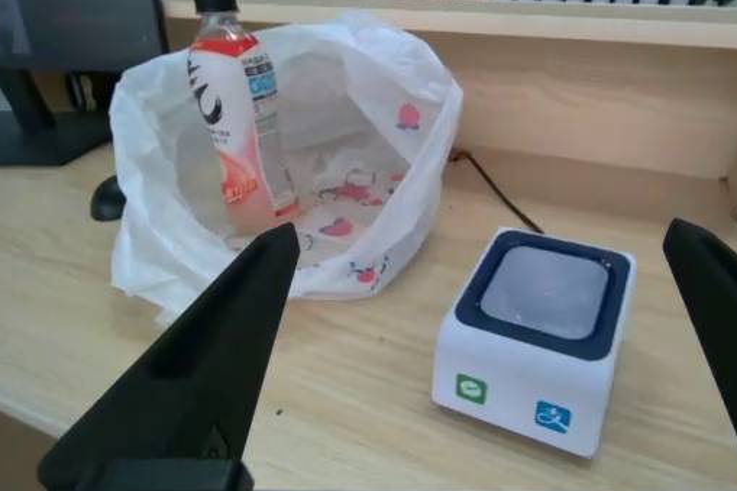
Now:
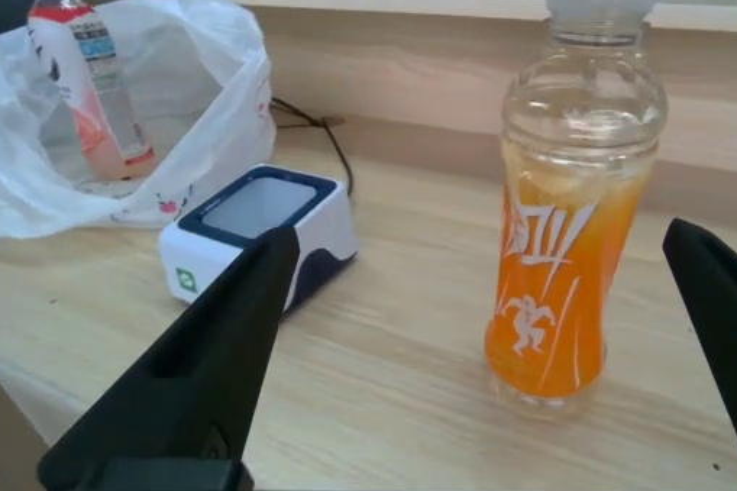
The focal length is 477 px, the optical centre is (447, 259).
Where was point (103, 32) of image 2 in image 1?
[269, 66]
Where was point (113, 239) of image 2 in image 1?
[302, 315]
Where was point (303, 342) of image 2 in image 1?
[633, 462]
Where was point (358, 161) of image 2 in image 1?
[526, 205]
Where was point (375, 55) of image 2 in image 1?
[516, 83]
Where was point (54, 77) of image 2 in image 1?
[212, 119]
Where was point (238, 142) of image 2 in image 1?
[432, 194]
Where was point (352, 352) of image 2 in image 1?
[703, 475]
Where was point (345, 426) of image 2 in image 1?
out of view
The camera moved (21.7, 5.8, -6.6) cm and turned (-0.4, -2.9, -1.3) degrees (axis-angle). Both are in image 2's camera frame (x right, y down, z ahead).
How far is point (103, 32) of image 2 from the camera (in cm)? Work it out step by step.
In image 1: (269, 66)
Lens distortion: small
Without the rotation = (269, 66) rotated by (0.4, 2.9, 1.3) degrees = (300, 62)
Parallax in x = 300 − 103 = 197 px
Pixels from centre = 300 − 447 = -147 px
Depth = (focal length × move right − pixels from centre × move ahead) / parallax = (477 × 21.7 − (-147) × (-6.6)) / 197 = (10350.9 − 970.2) / 197 = 9380.7 / 197 = 47.6 cm
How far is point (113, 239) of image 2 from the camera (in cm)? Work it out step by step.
In image 1: (302, 315)
Lens distortion: small
Without the rotation = (302, 315) rotated by (0.4, 2.9, 1.3) degrees = (327, 308)
Parallax in x = 327 − 113 = 214 px
Pixels from centre = 327 − 447 = -120 px
Depth = (focal length × move right − pixels from centre × move ahead) / parallax = (477 × 21.7 − (-120) × (-6.6)) / 214 = (10350.9 − 792) / 214 = 9558.9 / 214 = 44.7 cm
